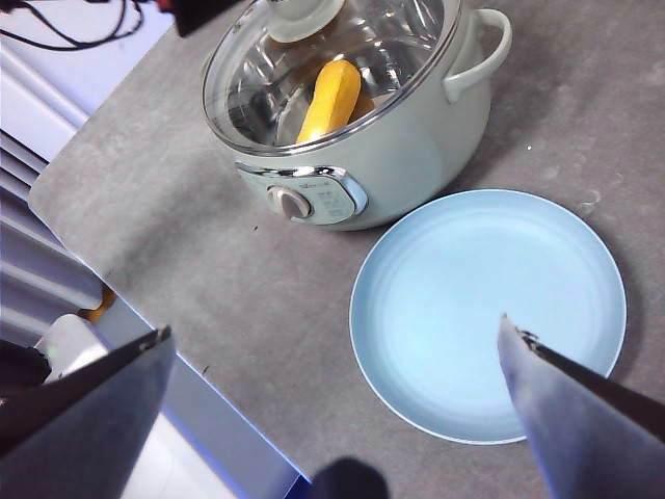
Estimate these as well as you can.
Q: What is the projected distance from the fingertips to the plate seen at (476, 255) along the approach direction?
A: about 9.6 inches
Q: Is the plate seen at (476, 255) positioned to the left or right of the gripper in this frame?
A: right
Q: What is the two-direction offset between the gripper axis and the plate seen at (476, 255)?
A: right by 4.4 inches, down by 2.9 inches
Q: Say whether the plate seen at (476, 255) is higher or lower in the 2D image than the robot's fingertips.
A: higher
